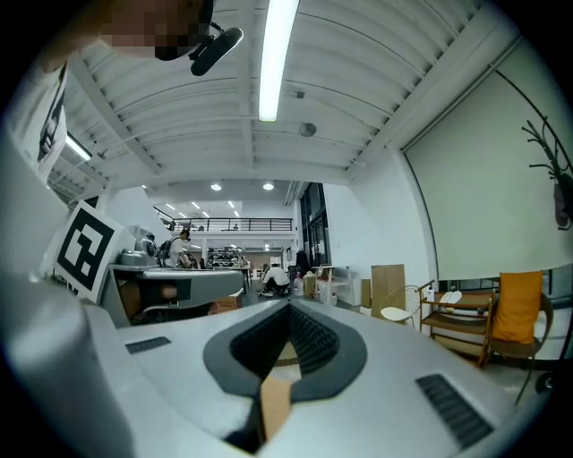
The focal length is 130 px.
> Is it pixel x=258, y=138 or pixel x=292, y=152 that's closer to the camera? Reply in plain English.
Pixel x=258, y=138, by the look of it.
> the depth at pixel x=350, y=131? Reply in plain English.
Approximately 5.4 ft.
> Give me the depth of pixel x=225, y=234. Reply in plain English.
It's roughly 16.0 ft from the lens.
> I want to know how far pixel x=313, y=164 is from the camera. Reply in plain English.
That's 7.9 ft.
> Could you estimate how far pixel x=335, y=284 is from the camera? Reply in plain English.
It's 7.2 ft away.
